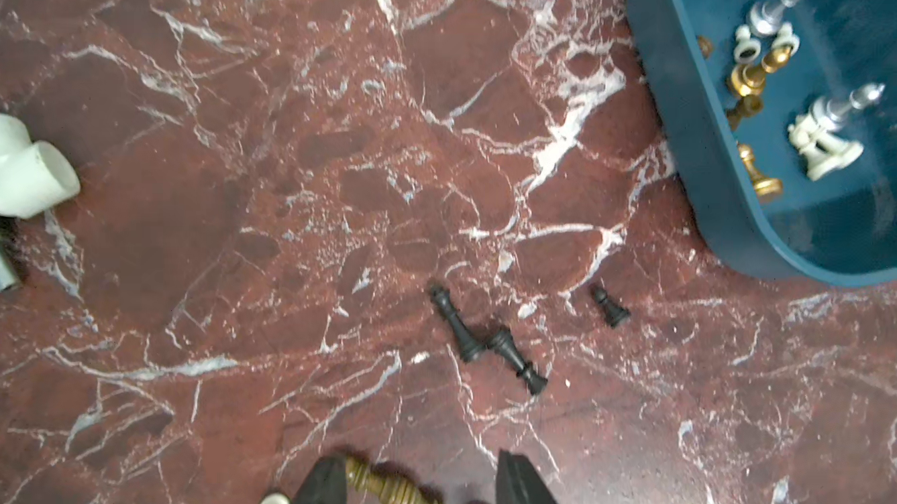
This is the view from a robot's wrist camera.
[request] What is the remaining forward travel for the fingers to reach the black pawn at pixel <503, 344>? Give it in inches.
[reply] 5.7 in along the approach axis.
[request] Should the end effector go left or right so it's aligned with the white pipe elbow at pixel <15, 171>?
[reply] Left!
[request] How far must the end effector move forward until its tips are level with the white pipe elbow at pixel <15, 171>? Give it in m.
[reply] Around 0.181 m forward.
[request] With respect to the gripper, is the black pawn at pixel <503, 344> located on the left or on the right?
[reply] The black pawn at pixel <503, 344>? right.
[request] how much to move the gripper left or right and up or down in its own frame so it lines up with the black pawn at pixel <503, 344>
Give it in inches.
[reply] It's 2.0 in right and 3.8 in down in the gripper's frame.
